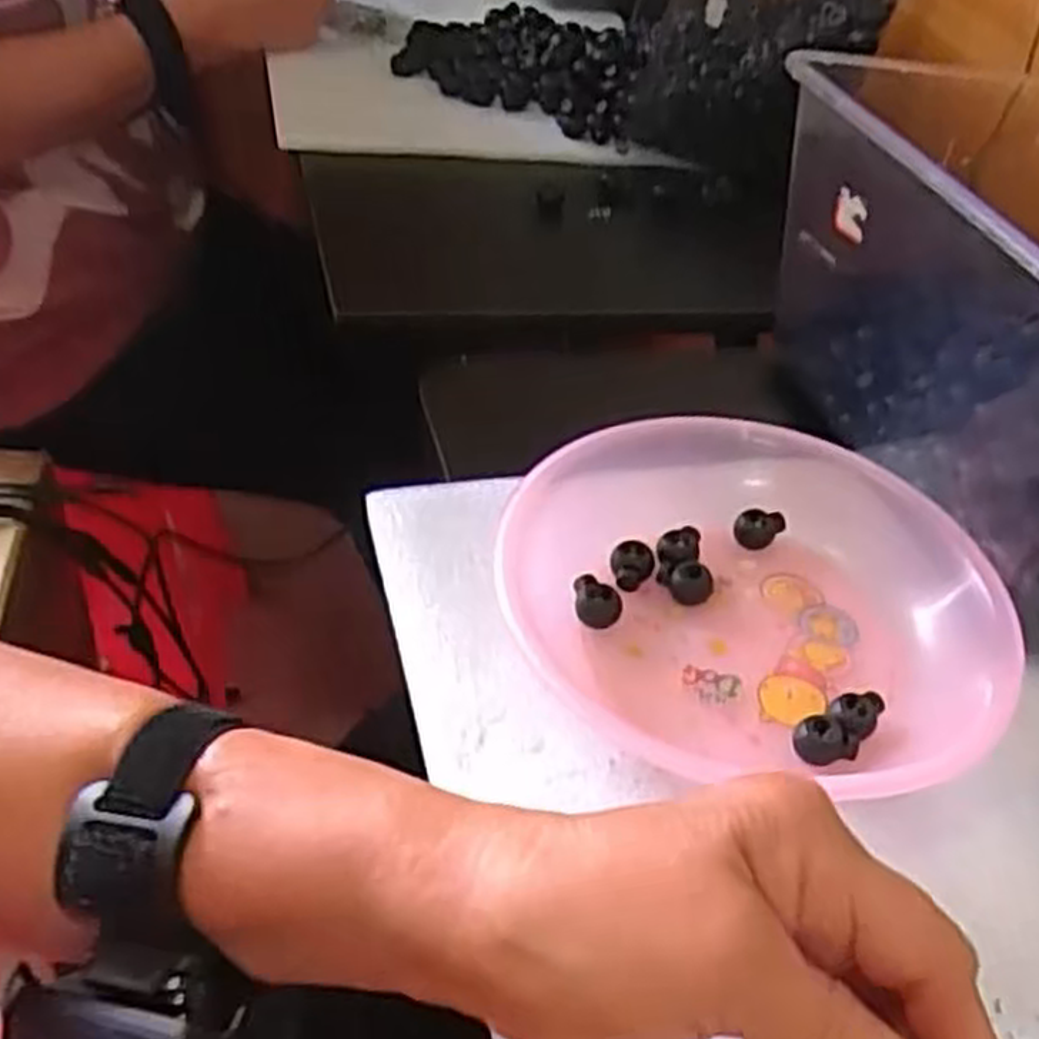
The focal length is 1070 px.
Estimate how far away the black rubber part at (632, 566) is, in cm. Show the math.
Endpoints: (632, 539), (632, 592)
True size ≈ 2.1 cm
Size in the image = 592 − 539 = 53 px
Depth = focal length × true size / size in the image = 1070 × 2.1 / 53 = 42.4 cm
